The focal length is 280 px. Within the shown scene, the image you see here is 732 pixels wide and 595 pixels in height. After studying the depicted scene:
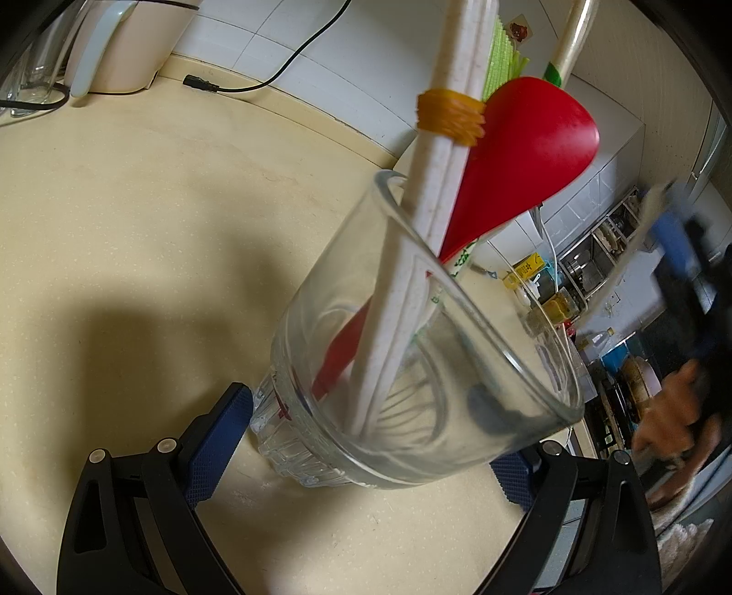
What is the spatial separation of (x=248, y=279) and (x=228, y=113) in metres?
0.38

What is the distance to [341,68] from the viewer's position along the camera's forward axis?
374 millimetres

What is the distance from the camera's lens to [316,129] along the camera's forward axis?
1.548 ft

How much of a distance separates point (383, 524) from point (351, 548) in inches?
1.19

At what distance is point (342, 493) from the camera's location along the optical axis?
0.481 feet

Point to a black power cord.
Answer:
(200, 83)

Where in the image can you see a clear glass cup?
[411, 366]

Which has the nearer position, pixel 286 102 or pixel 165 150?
pixel 165 150

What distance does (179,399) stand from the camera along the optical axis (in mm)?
126

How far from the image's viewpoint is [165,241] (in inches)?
6.91

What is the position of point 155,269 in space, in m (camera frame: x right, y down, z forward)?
(-0.136, -0.028, 0.158)

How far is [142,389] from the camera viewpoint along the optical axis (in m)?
0.11

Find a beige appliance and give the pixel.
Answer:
(123, 46)

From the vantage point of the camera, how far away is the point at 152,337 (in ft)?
0.44

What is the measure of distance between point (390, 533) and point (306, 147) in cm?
55.9

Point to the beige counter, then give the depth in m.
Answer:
(137, 228), 0.163 m

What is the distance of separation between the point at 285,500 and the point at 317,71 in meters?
0.58

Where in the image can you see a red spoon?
(525, 151)

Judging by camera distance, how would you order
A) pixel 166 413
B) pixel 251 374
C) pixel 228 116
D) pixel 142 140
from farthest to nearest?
pixel 228 116 > pixel 142 140 > pixel 251 374 > pixel 166 413

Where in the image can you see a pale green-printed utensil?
[571, 41]

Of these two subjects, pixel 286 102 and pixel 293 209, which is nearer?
pixel 293 209

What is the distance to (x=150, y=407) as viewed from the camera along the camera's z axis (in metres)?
0.11

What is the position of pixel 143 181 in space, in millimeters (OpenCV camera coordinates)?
(-195, -120, 189)
